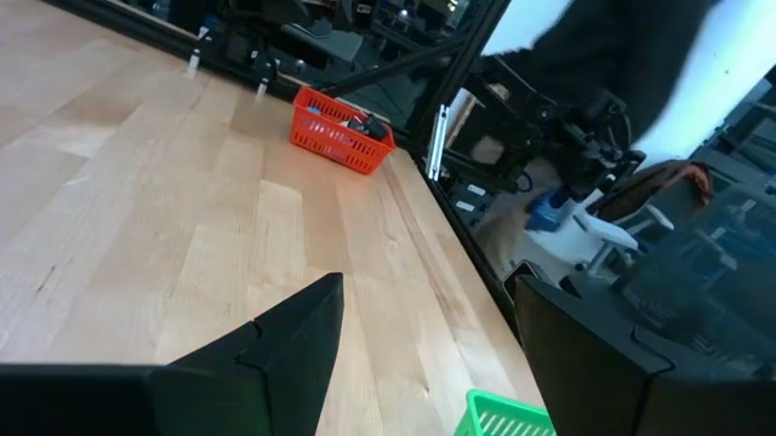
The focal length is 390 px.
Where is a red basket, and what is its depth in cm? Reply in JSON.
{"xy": [327, 138], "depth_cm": 56.5}
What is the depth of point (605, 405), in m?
0.07
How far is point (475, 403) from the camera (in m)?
0.24
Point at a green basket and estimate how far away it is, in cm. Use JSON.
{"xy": [497, 417], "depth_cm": 24.3}
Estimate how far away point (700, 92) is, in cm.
283.5
